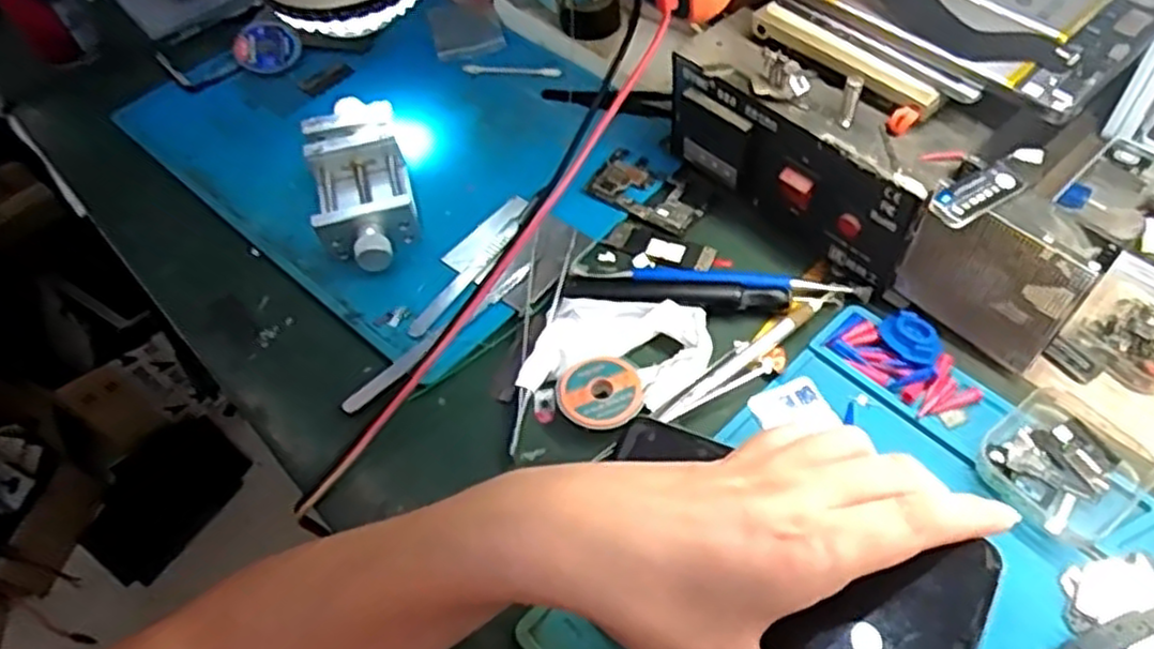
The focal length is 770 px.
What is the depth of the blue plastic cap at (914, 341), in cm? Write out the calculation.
Endpoints: (882, 320), (936, 361)
Real size ≈ 3.6 cm
Size in the image = sqrt((936 - 882)^2 + (361 - 320)^2) = 68 px
Distance from the camera = focal length * real size / size in the image = 770 * 3.6 / 68 = 40.8 cm
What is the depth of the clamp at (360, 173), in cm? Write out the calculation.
Endpoints: (338, 100), (379, 273)
Real size ≈ 11.1 cm
Size in the image = sqrt((379 - 338)^2 + (273 - 100)^2) = 178 px
Distance from the camera = focal length * real size / size in the image = 770 * 11.1 / 178 = 48.0 cm
